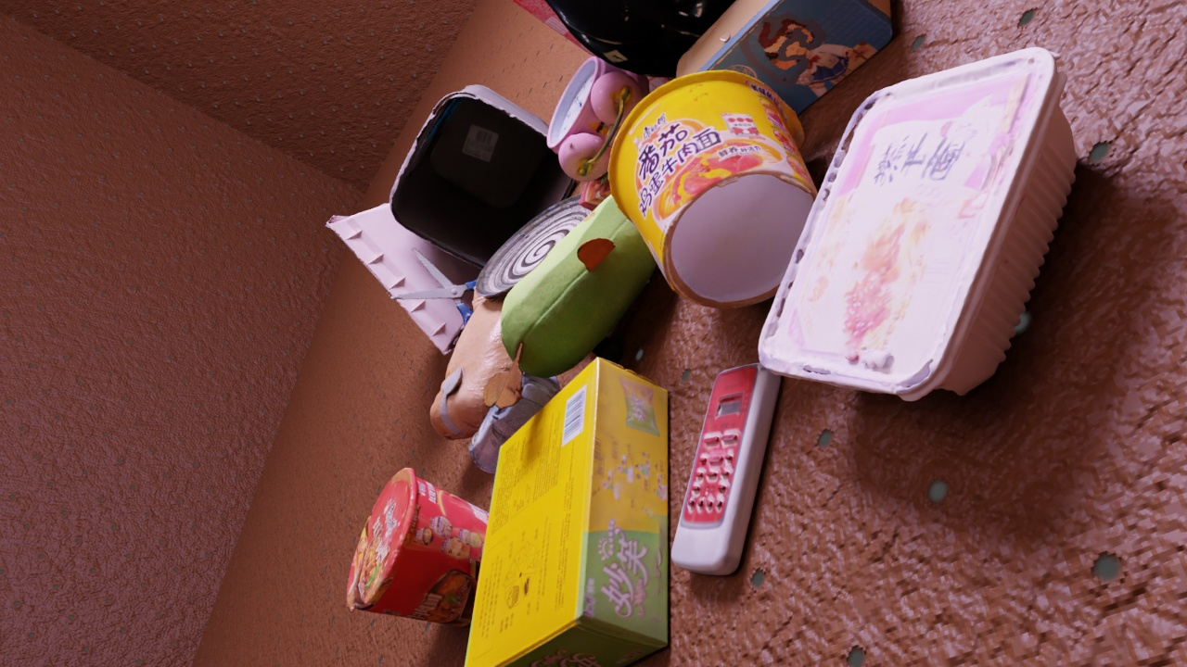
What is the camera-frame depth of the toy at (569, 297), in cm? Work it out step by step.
Opposite edges: (511, 358), (640, 233)
Real size parallel to the image plane ~ 15.6 cm
Size in pixels = sqrt((640 - 511)**2 + (358 - 233)**2) = 180 px
Focal length ~ 850 px
Distance from the camera = focal length * real size / size in pixels = 850 * 15.6 / 180 = 73.7 cm
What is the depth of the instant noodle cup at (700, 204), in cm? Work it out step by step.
Opposite edges: (712, 70), (712, 306)
Real size parallel to the image plane ~ 16.1 cm
Size in pixels = 306 - 70 = 236 px
Distance from the camera = focal length * real size / size in pixels = 850 * 16.1 / 236 = 58.0 cm
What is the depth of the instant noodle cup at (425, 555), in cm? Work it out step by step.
Opposite edges: (410, 467), (384, 613)
Real size parallel to the image plane ~ 14.1 cm
Size in pixels = sqrt((410 - 384)**2 + (613 - 467)**2) = 148 px
Distance from the camera = focal length * real size / size in pixels = 850 * 14.1 / 148 = 81.0 cm
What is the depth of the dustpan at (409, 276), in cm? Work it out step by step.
Opposite edges: (331, 217), (451, 350)
Real size parallel to the image plane ~ 24.9 cm
Size in pixels = sqrt((451 - 331)**2 + (350 - 217)**2) = 179 px
Distance from the camera = focal length * real size / size in pixels = 850 * 24.9 / 179 = 118.2 cm
